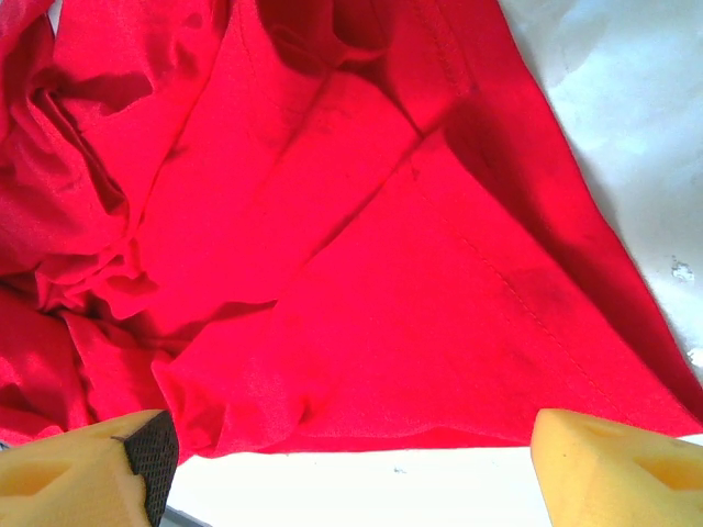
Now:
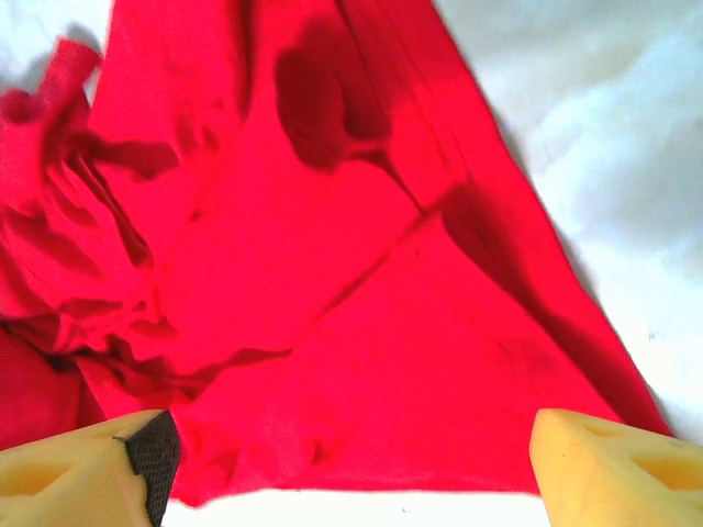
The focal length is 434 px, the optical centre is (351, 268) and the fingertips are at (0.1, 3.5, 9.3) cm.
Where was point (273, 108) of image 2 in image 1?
[254, 16]
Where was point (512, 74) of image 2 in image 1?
out of view
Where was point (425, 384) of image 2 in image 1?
[422, 328]
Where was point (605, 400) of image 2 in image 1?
[621, 336]
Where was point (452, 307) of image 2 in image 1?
[453, 240]
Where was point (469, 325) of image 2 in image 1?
[472, 259]
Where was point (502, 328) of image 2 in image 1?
[509, 261]
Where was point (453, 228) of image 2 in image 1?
[456, 148]
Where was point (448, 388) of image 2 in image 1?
[447, 330]
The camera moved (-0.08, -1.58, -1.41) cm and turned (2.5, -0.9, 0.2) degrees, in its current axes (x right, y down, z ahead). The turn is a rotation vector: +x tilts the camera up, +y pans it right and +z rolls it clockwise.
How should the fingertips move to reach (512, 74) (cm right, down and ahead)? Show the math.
Same point in image 1: out of view, so can't triangulate
Depth ≈ 12.0 cm
Right of the camera = (x − centre x) × depth ÷ focal length = (512 − 351) × 12.0 ÷ 434 = 4.5 cm
Down from the camera = (y − centre y) × depth ÷ focal length = (74 − 268) × 12.0 ÷ 434 = -5.4 cm
From the fingertips = (right, down, depth) − fingertips = (4.5, -5.4, 12.0) − (0.1, 3.5, 9.3) = (4.4, -8.9, 2.7) cm
If I closed now, would that point be between the fingertips? no
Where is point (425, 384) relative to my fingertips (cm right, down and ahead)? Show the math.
Same point in image 1: (422, 328)
Lens distortion: small
Corrected for the turn = (422, 328) rotated by (-2.5, 0.9, -0.2) degrees = (430, 347)
Disparity in y = 347 − 384 = -37 px
Pixels from centre = 347 − 268 = 79 px
Depth = (focal length × move down − pixels from centre × move ahead) ÷ disparity = (434 × (-1.58) − 79 × (-1.41)) ÷ (-37) = (-685.72 − (-111.39)) ÷ (-37) = -574.33 ÷ (-37) = 15.5 cm
Right of the camera = (x − centre x) × depth ÷ focal length = (425 − 351) × 15.5 ÷ 434 = 2.6 cm
Down from the camera = (y − centre y) × depth ÷ focal length = (384 − 268) × 15.5 ÷ 434 = 4.1 cm
From the fingertips = (right, down, depth) − fingertips = (2.6, 4.1, 15.5) − (0.1, 3.5, 9.3) = (2.5, 0.6, 6.2) cm
If I closed now, would that point be between the fingertips? no
